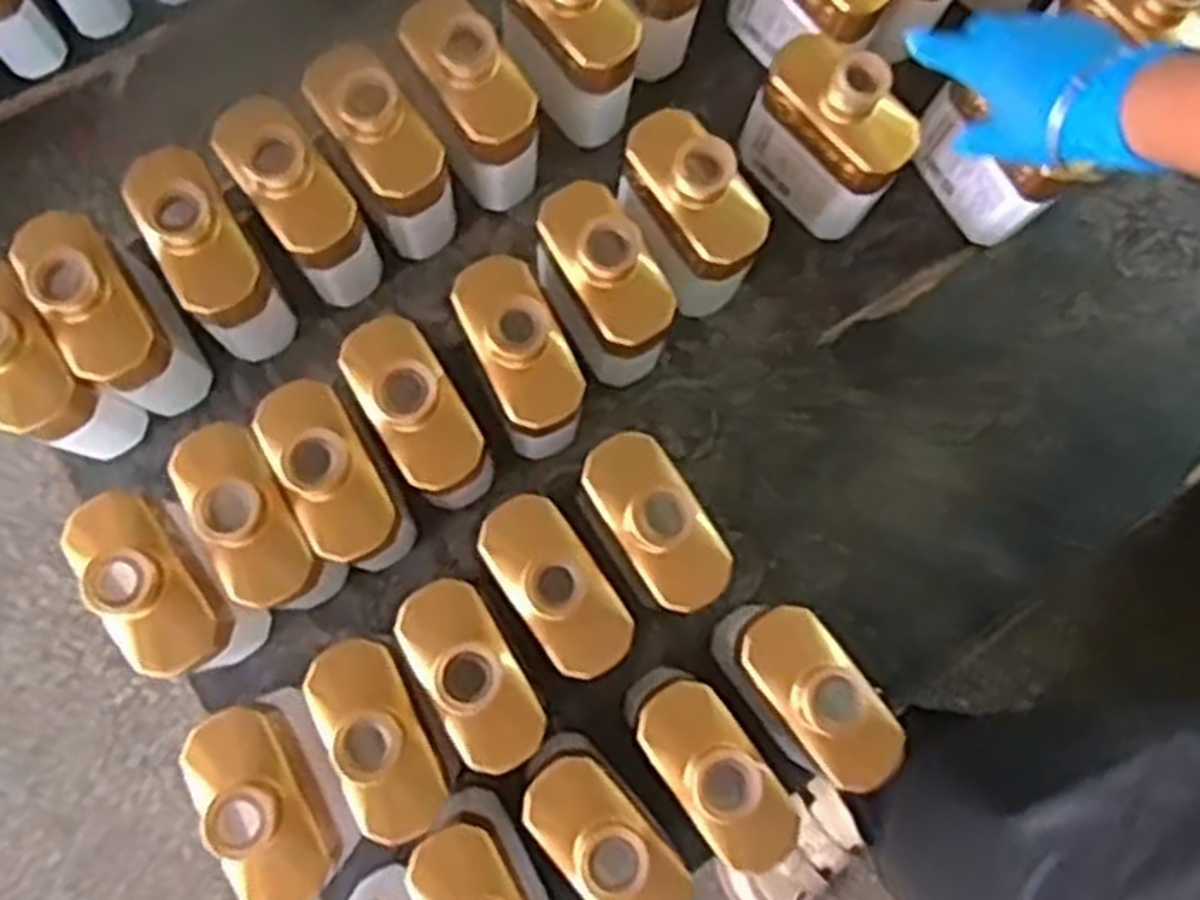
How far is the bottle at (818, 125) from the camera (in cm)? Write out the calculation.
Edge pixels: (884, 59), (770, 195)
True size ≈ 12.5 cm
Size in pixels = √((884 − 770)² + (195 − 59)²) = 177 px
Focal length ≈ 1080 px
Depth = focal length × true size / size in pixels = 1080 × 12.5 / 177 = 76.3 cm
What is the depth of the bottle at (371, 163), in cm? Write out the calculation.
Edge pixels: (327, 51), (446, 245)
True size ≈ 15.7 cm
Size in pixels = √((446 − 327)² + (245 − 51)²) = 228 px
Depth = focal length × true size / size in pixels = 1080 × 15.7 / 228 = 74.4 cm
